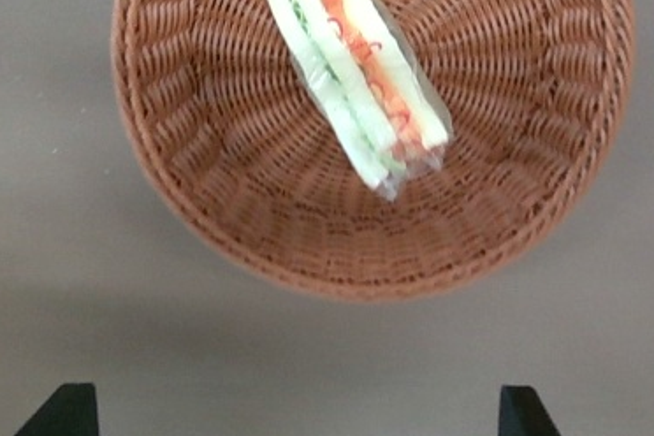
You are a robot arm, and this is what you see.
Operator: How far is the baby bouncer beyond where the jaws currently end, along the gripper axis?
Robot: not in this picture
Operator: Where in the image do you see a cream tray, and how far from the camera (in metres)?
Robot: no cream tray in this image
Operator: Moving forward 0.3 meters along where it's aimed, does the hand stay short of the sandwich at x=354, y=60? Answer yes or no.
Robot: no
